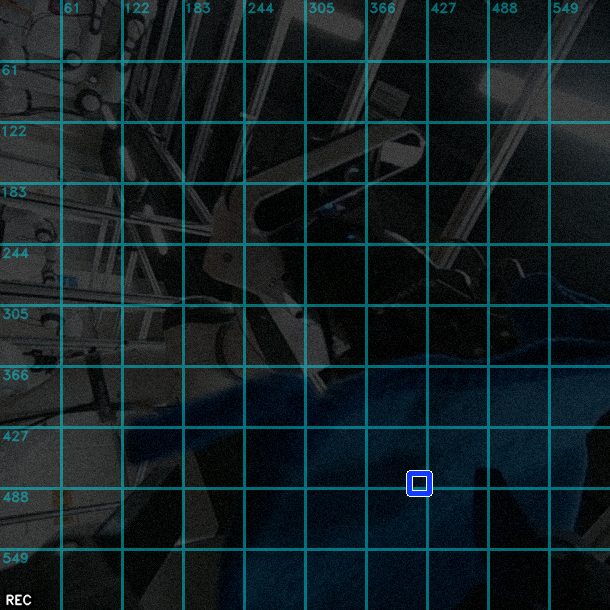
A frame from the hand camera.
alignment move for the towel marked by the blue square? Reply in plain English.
Lining the jaws up with the towel marked by the blue square requires a translation of 2.7 cm right and 1.5 cm up.
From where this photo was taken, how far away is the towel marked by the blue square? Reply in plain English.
The towel marked by the blue square is at a depth of 14.0 cm.
